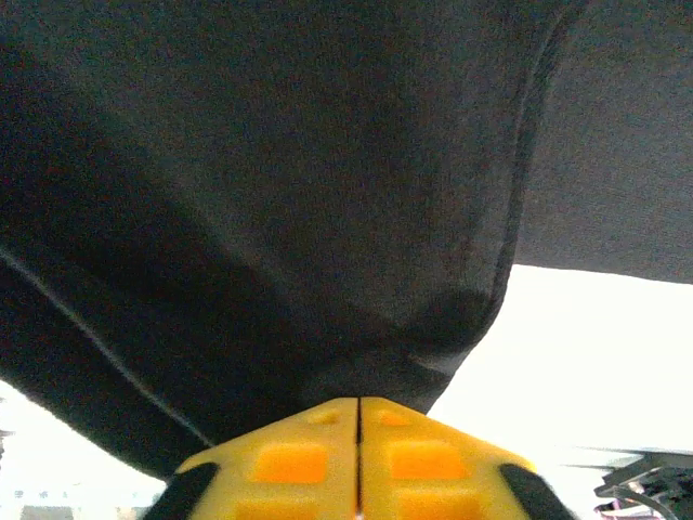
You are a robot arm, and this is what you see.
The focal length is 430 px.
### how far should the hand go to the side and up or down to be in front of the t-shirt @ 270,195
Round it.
Left: 2 cm and up: 4 cm

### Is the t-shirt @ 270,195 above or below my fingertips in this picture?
Above

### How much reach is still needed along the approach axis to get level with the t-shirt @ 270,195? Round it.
Approx. 3 cm

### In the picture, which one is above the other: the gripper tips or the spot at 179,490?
The gripper tips

